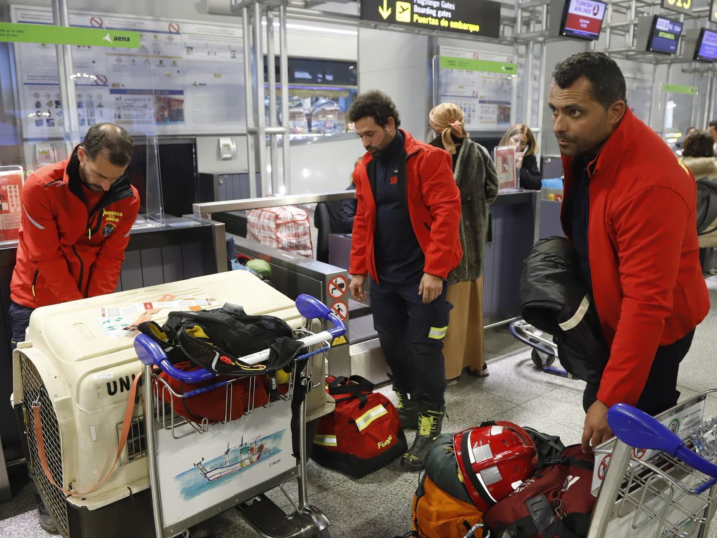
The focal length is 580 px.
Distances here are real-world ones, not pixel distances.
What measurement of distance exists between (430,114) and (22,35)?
2040 mm

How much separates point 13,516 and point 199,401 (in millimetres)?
1520

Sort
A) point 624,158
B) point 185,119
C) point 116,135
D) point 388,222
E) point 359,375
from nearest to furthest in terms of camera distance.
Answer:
point 624,158 < point 116,135 < point 388,222 < point 359,375 < point 185,119

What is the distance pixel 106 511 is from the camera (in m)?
1.63

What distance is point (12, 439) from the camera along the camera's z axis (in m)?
2.74

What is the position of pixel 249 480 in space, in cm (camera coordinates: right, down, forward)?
(-34, 66, 182)

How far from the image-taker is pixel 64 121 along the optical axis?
115 inches

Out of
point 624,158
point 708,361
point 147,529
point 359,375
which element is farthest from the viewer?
point 708,361

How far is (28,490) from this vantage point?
265 cm

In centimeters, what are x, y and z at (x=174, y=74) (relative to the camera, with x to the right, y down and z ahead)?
(-187, -197, 586)

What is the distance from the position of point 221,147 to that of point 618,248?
540cm

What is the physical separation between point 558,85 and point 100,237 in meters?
1.92

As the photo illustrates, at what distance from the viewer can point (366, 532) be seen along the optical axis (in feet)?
7.54

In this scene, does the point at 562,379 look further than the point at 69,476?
Yes

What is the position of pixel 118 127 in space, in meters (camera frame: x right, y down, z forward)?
(-0.91, -0.54, 2.19)

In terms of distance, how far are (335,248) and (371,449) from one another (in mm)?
2214

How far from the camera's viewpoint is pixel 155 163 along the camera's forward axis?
10.4ft

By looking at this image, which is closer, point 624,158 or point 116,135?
point 624,158

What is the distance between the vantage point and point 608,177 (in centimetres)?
146

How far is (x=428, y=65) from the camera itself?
22.1 ft

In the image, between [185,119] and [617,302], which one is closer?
[617,302]

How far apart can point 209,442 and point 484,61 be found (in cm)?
448

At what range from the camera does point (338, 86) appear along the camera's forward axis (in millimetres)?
7026
